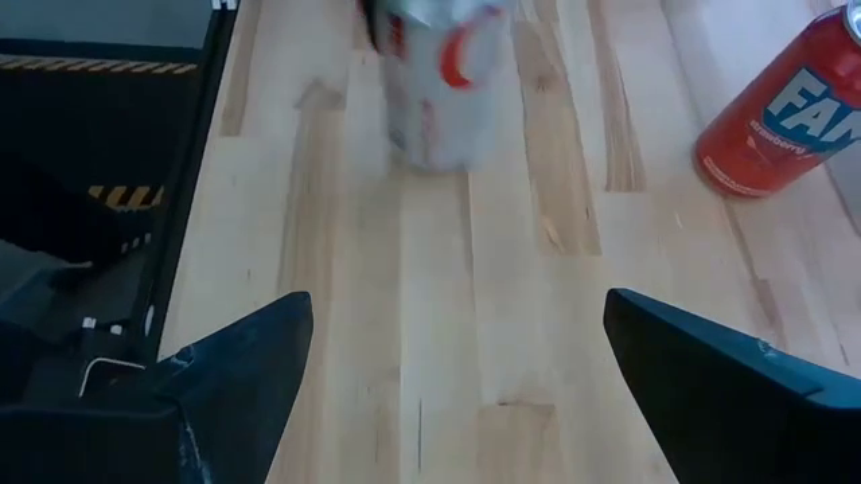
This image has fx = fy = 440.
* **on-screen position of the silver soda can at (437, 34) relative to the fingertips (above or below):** above
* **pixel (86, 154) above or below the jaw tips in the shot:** above
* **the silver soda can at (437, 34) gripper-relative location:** 0.006 metres left, then 0.075 metres up, then 0.135 metres forward
